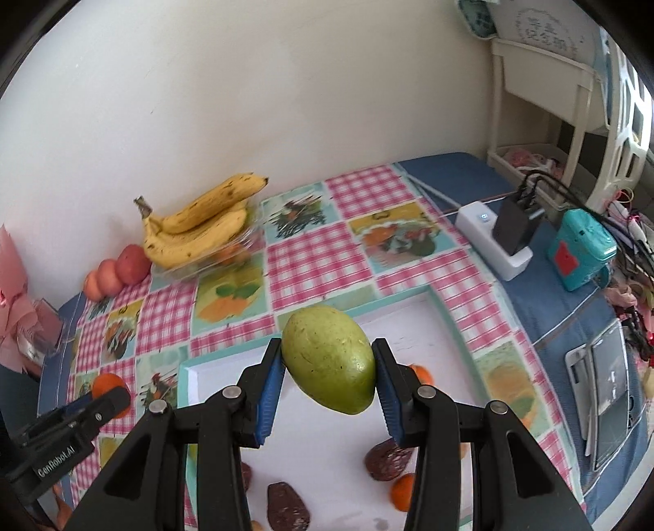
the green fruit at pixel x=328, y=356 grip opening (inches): 1.4
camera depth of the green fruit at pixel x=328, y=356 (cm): 9.6
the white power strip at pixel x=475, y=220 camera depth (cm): 28.0
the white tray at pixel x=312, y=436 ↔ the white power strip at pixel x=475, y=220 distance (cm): 31.6
